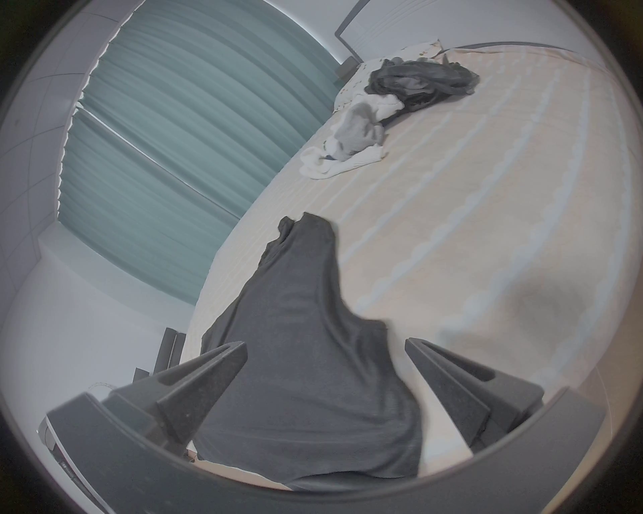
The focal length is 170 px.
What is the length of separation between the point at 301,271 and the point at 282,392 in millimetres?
190

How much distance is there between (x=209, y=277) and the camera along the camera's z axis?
1.116 m

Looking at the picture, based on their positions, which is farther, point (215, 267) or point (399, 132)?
point (215, 267)

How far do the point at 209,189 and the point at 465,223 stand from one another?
186.5 cm

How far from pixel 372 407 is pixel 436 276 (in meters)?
0.134

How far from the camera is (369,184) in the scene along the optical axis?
291 millimetres

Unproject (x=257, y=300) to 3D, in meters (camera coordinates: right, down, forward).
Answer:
(-0.139, 0.094, 0.360)

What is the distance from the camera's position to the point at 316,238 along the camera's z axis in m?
0.308

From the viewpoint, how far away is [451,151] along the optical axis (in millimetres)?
189

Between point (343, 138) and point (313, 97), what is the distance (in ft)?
4.630

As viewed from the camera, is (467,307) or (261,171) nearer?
(467,307)

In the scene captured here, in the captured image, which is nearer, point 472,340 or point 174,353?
point 472,340

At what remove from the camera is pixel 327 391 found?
16.1 centimetres

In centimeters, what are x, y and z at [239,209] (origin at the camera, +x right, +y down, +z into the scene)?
(-82.5, -48.8, 163.3)

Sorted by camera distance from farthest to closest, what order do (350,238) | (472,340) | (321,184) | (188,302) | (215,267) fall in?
1. (188,302)
2. (215,267)
3. (321,184)
4. (350,238)
5. (472,340)

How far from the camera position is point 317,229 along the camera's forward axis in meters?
0.319

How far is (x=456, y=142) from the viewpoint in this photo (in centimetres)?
18.8

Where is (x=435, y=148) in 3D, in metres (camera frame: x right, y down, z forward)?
(0.180, -0.171, 0.214)

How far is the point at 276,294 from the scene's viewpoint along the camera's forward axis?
1.046 feet

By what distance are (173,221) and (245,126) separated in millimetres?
1219

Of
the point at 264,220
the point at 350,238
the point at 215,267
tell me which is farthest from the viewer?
the point at 215,267

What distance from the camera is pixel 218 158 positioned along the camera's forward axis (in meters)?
1.277

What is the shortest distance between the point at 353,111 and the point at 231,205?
162.8 centimetres
